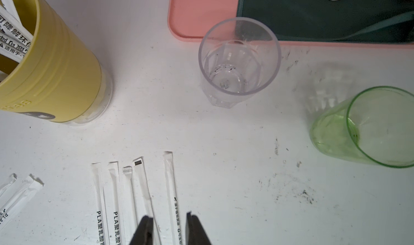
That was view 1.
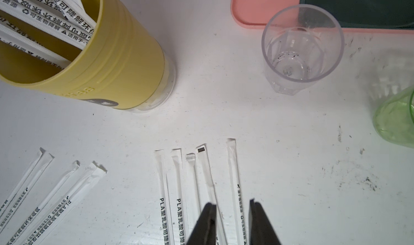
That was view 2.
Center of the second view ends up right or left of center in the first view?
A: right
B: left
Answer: B
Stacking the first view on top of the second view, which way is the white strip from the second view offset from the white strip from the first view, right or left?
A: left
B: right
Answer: B
